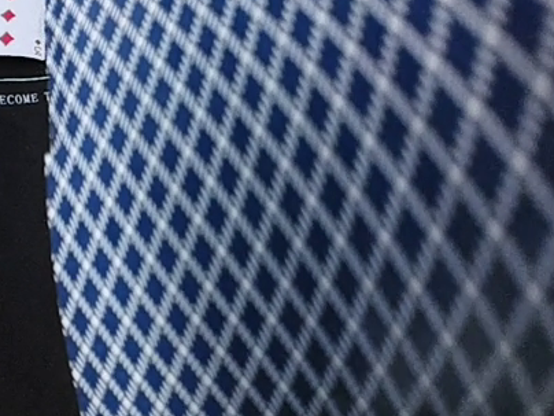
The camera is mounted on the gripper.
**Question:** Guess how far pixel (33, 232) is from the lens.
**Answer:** It's roughly 10.0 inches from the lens.

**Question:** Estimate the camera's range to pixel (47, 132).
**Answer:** Somewhere near 11.2 inches.

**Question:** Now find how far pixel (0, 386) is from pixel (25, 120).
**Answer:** Approximately 6.8 inches.

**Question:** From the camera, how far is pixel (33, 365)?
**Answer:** Depth: 8.8 inches.

